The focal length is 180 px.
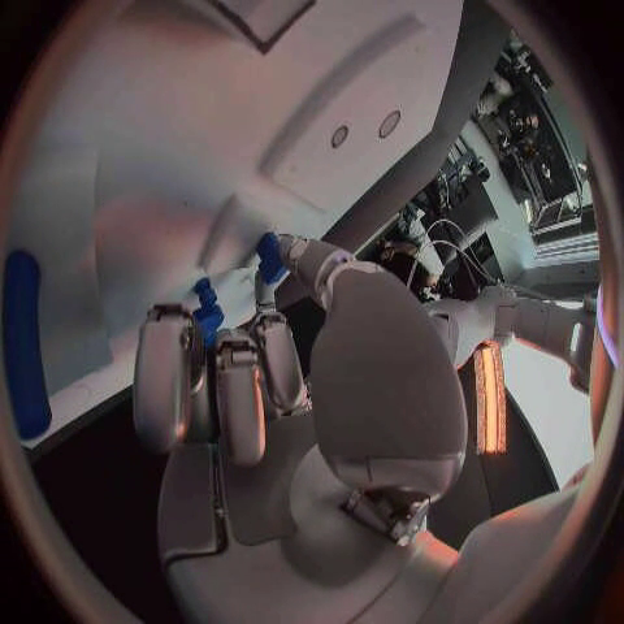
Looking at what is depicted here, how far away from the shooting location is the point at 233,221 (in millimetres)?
94

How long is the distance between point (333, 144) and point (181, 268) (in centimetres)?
11.6

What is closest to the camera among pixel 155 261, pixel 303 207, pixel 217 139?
pixel 217 139

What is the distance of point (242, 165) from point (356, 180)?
0.123 m

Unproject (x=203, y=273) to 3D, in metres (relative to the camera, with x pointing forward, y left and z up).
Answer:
(0.121, 0.080, 0.024)

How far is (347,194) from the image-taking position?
0.167 m

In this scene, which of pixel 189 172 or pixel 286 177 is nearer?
pixel 189 172

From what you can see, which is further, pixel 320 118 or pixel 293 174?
pixel 293 174

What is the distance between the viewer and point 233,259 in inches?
4.85

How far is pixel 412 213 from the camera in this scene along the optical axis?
3.406ft

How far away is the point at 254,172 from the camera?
0.079m

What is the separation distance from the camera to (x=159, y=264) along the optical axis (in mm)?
78

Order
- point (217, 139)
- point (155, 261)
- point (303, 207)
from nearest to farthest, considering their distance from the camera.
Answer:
point (217, 139) < point (155, 261) < point (303, 207)

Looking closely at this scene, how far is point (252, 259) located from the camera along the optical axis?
14.4 cm

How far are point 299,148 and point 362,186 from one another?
0.120 metres

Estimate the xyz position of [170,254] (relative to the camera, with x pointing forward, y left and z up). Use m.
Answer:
(0.080, 0.078, 0.027)

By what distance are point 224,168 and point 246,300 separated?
7.53 inches

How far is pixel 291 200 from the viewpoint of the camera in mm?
121

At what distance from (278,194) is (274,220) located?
0.070 ft

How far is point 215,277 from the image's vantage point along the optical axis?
13.8 cm

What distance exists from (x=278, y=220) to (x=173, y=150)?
0.091 meters

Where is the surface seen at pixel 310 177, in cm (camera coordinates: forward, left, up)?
(10.5, -0.2, 7.3)

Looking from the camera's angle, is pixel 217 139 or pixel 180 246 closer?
pixel 217 139
